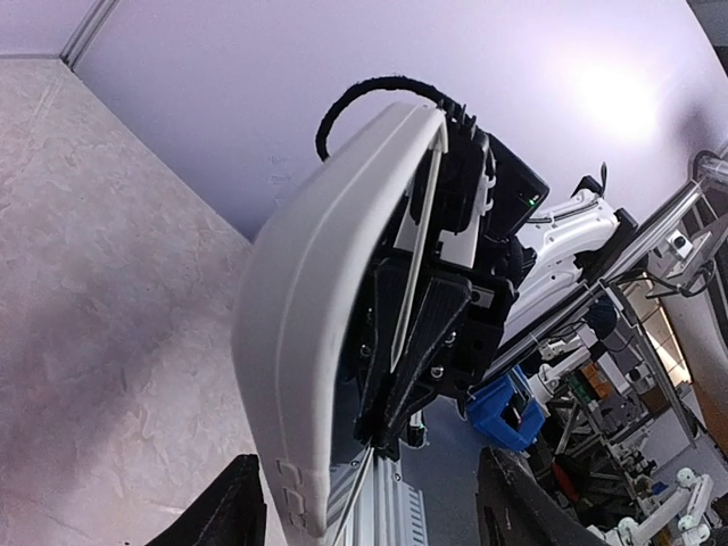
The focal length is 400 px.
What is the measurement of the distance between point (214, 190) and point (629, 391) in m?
0.90

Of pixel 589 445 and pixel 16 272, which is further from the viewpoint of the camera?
pixel 589 445

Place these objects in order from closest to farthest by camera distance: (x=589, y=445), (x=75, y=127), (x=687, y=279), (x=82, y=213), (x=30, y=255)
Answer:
(x=30, y=255) → (x=82, y=213) → (x=75, y=127) → (x=687, y=279) → (x=589, y=445)

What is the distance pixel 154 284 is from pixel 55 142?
0.754ft

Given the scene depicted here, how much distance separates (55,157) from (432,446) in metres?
0.65

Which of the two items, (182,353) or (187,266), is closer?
(182,353)

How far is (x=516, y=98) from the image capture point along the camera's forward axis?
58.5 cm

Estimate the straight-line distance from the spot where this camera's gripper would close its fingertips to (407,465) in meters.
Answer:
0.45

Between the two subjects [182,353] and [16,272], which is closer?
[16,272]

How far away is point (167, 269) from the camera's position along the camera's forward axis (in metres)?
0.41

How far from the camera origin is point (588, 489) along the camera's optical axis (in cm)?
274.8

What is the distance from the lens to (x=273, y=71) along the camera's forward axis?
1.872ft

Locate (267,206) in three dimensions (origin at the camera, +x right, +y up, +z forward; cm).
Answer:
(-16.5, 11.4, 66.1)

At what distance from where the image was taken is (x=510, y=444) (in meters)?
0.78

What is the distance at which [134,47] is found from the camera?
54.0 cm

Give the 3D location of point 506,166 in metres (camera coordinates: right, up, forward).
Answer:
(0.092, 0.070, 0.244)

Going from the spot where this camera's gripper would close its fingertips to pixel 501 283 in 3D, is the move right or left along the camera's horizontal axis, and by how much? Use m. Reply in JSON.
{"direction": "right", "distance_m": 0.068}

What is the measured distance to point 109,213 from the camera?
0.38 m

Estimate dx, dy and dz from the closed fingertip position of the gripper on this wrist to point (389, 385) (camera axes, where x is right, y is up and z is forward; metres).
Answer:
(0.008, 0.006, 0.062)

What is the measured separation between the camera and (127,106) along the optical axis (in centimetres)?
58.2

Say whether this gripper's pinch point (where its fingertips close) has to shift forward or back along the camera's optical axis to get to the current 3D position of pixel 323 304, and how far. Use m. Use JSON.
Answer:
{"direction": "back", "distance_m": 0.032}

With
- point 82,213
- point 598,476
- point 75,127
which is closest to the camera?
point 82,213

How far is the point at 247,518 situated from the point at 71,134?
1.729 ft

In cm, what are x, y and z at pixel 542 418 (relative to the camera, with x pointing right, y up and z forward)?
(40.1, -32.7, 81.3)

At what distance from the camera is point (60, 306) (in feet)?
0.86

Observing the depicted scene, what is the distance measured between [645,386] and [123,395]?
0.89 metres

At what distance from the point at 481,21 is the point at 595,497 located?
372.9 centimetres
